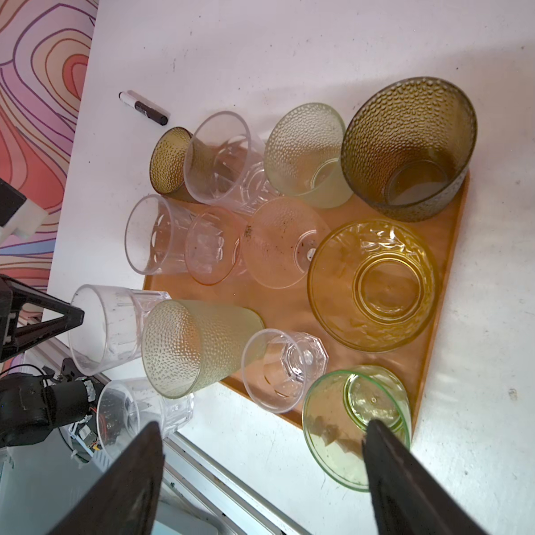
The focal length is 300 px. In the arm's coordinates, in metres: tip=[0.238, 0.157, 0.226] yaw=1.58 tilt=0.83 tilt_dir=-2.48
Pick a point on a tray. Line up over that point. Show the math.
Tray: at (283, 309)
Where the gripper would land: (384, 359)
Offset right in the image ≈ -0.102 m
Offset up in the image ≈ 0.044 m
Image right, in the arm's axes = (cos(yaw), sin(yaw)) = (cos(1.58), sin(1.58)) = (-0.009, 1.000)
Image up, in the arm's axes = (-sin(yaw), cos(yaw)) = (-1.000, -0.009)
Move = offset right * image right + offset up * image up = -0.102 * (-0.009, 1.000) + 0.044 * (-1.000, -0.009) = (-0.043, -0.102) m
New position = tip + move = (0.238, 0.157) + (-0.043, -0.102) = (0.195, 0.055) m
Length of the move = sqrt((-0.043)^2 + (-0.102)^2) = 0.111 m
Lined up to begin with (within 0.02 m)? 0.111 >= 0.02, so no
